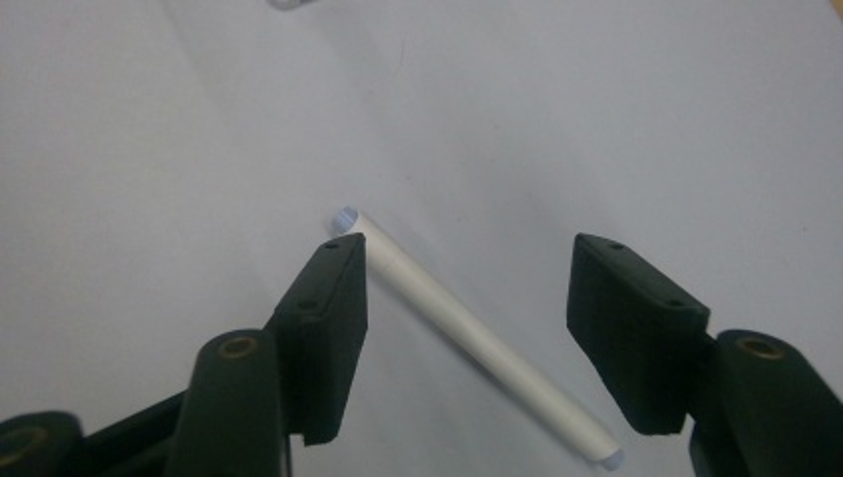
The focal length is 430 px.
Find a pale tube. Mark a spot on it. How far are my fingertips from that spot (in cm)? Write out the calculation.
Where the fingertips would meet: at (455, 263), depth ≈ 11.2 cm
Pale tube: at (563, 416), depth ≈ 16.7 cm
Forward = object depth - fingertip depth = 16.7 - 11.2 = 5.5 cm
Right of the fingertips ≈ 4.6 cm
Down from the fingertips ≈ 6.2 cm
Distance = √(forward² + right² + down²) = √(5.5² + 4.6² + 6.2²) = 9.5 cm
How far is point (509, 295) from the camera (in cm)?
18.3
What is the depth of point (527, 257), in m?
0.19
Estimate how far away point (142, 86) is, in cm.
17.3
